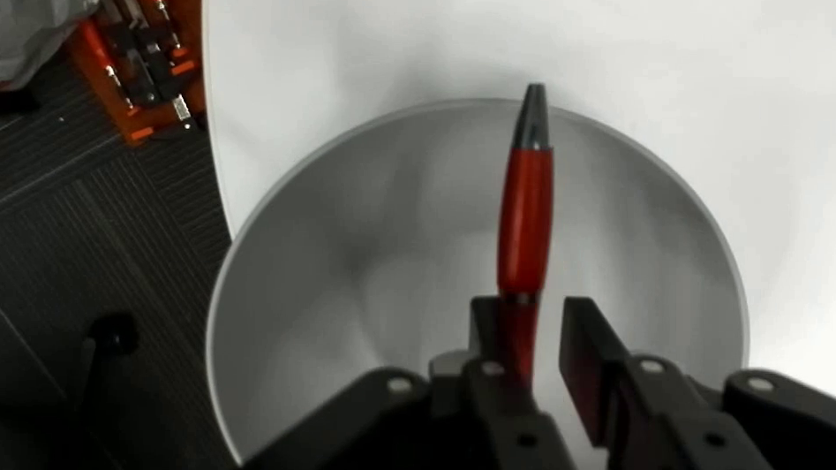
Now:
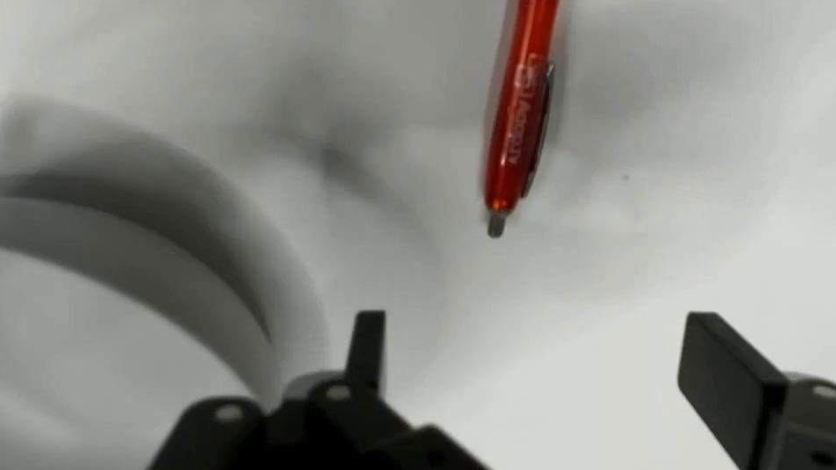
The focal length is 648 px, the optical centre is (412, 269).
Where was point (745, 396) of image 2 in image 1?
on the gripper
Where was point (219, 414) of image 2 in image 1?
on the gripper
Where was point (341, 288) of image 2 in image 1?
hidden
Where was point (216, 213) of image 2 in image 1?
hidden
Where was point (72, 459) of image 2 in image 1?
hidden
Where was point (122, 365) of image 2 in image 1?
hidden
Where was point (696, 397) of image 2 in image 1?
on the gripper
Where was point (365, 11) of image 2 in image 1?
out of view
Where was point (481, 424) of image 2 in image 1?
out of view
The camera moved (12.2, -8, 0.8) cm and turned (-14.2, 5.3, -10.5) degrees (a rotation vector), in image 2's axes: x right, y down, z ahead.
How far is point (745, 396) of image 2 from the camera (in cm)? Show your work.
Same point in image 1: it moves with the camera, so can't triangulate
Depth by eye ≈ 13.3 cm
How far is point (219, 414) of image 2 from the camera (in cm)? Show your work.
Same point in image 1: it moves with the camera, so can't triangulate
Depth by eye ≈ 11.0 cm
